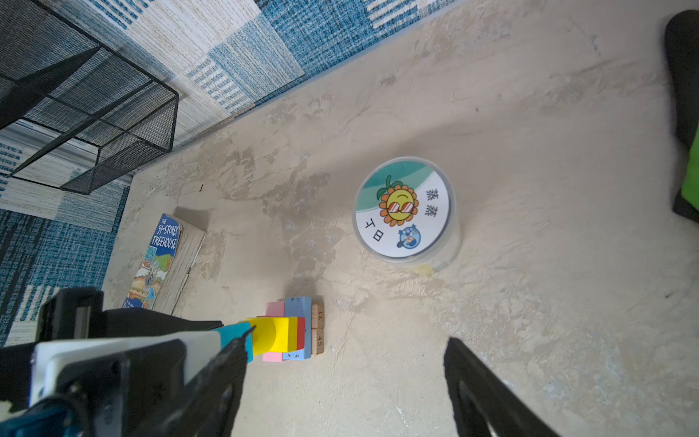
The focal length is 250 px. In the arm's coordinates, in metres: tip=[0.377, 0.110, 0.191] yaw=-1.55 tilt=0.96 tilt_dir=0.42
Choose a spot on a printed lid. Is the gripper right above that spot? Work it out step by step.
Printed lid: pixel (404, 196)
Going straight down, the gripper lands at: (430, 335)
Gap right in the picture ≈ 0.009 m (as if seen from straight overhead; perspective puts the point's pixel left of the landing spot)
Gap up in the picture ≈ 0.098 m
Picture right, in the arm's axes = (cos(yaw), sin(yaw)) = (cos(-1.55), sin(-1.55)) = (0.021, -1.000)
Picture up, in the arm's axes = (-sin(yaw), cos(yaw)) = (1.000, 0.021)
Move = gap right × picture right + gap up × picture up = 0.009 × (0.021, -1.000) + 0.098 × (1.000, 0.021) = (0.098, -0.007) m
Goal = tip + move = (0.377, 0.110) + (0.098, -0.007) = (0.475, 0.103) m
Distance to move = √(0.098² + (-0.007)²) = 0.098 m
Lined up (within 0.02 m)? 0.098 ≥ 0.02, so no
